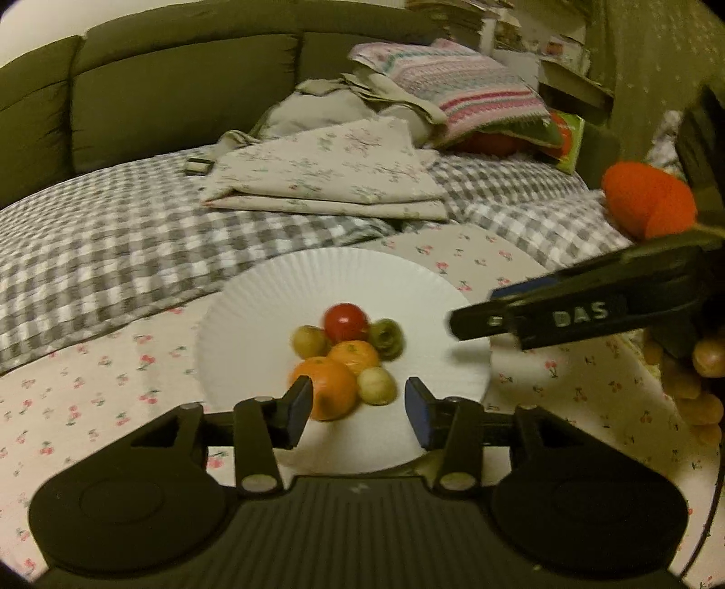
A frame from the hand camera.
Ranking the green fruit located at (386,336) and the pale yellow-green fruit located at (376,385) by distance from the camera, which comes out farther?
The green fruit, it's more distant.

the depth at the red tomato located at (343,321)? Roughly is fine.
It's 25 cm away.

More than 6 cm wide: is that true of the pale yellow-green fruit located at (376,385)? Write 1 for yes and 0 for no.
0

